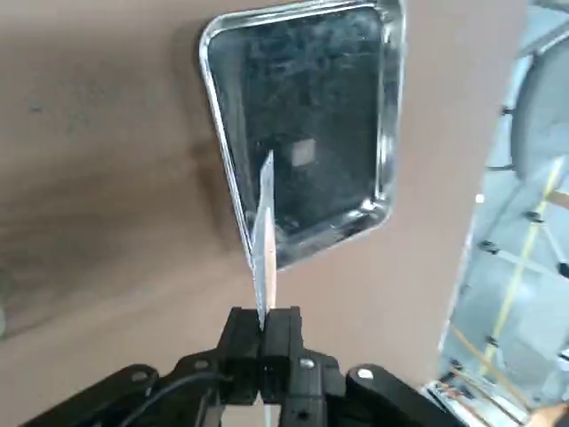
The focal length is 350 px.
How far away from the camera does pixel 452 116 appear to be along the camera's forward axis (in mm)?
453

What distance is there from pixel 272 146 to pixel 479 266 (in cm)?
258.7

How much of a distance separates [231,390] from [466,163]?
20.23 inches

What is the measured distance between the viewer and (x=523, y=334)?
2.357 m

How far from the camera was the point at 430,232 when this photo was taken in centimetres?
55.4

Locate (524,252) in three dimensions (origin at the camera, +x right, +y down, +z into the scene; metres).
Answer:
(1.737, 0.257, 2.500)

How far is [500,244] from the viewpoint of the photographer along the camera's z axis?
2.444 m

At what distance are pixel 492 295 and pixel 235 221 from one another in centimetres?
297.1

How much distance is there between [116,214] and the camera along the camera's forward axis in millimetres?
304

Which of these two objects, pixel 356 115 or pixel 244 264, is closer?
pixel 356 115

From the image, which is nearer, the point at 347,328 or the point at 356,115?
the point at 356,115

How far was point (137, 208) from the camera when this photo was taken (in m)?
0.311

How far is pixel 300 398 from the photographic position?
0.287 ft

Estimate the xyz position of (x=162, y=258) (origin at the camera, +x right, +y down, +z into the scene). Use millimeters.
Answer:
(-126, 42, 346)

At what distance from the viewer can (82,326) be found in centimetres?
33.8

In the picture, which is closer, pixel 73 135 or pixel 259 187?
pixel 73 135

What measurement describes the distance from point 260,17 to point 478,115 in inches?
13.75
